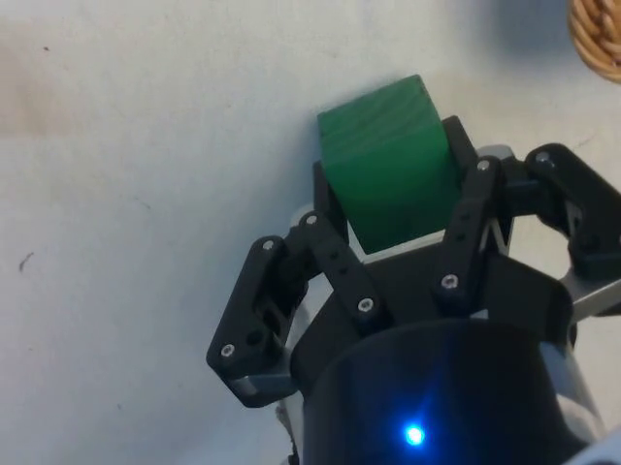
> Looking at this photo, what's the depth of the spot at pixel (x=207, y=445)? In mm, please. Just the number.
431
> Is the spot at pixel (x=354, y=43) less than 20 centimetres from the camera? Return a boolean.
false
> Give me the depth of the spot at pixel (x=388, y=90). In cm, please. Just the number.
26.7
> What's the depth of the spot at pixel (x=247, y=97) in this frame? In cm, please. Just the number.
27.8
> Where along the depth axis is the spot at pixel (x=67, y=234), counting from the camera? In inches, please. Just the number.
12.6
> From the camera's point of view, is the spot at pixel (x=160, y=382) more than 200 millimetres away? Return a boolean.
true
